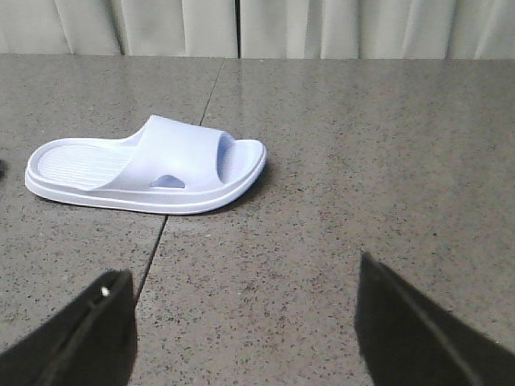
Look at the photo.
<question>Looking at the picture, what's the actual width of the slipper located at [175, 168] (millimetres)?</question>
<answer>94 mm</answer>
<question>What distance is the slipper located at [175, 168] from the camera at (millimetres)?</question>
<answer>416 mm</answer>
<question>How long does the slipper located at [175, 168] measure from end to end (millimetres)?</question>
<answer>229 mm</answer>
